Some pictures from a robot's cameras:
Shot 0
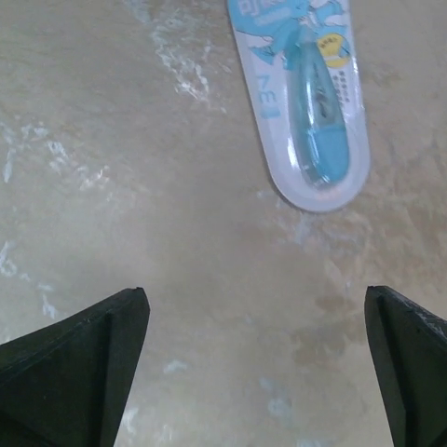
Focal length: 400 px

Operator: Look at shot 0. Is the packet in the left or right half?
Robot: right
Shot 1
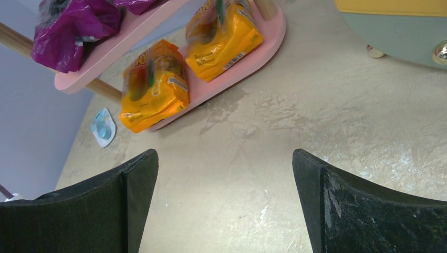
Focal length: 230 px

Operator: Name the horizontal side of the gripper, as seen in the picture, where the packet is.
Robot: left
